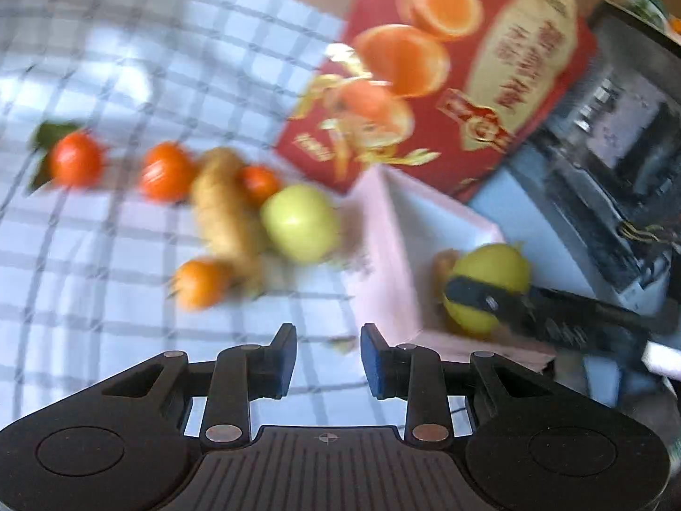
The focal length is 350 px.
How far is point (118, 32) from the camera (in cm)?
23.9
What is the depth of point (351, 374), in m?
0.247
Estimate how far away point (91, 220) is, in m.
0.217
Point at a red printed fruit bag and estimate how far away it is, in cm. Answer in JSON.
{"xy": [459, 47], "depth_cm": 28.0}
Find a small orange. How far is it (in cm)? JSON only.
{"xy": [170, 170], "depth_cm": 24.1}
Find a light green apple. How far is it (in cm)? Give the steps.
Pixel: (300, 219)
Endpoints: (281, 190), (324, 259)
Apparent span = √((324 - 281)² + (259 - 190)²) = 81 px
True span ≈ 6.3 cm
Depth = focal length · true span / apparent span = 350 · 6.3 / 81 = 27.2 cm
